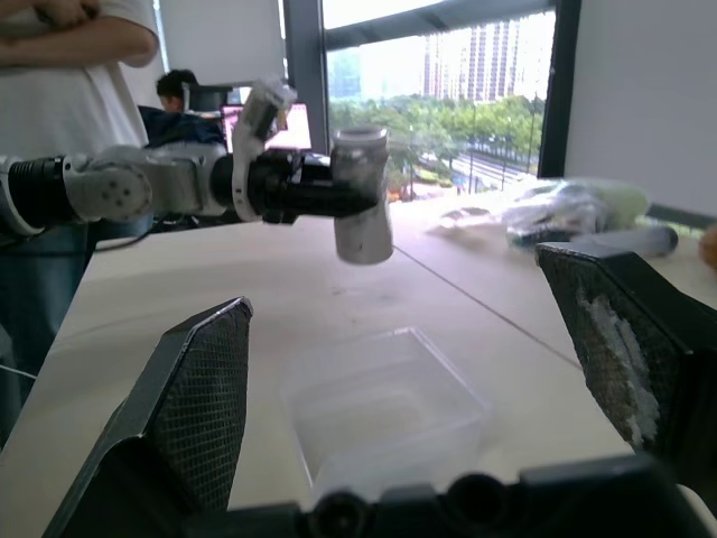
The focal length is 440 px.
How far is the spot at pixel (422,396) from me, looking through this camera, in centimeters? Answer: About 31.1 centimeters.
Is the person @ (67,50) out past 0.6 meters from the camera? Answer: Yep.
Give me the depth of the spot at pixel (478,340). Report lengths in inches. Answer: About 15.0 inches.
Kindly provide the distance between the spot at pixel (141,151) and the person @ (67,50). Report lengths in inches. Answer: About 29.0 inches.
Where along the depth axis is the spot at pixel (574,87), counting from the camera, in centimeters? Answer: About 82.4 centimeters.
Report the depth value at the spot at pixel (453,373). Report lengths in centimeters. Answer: About 33.0 centimeters.
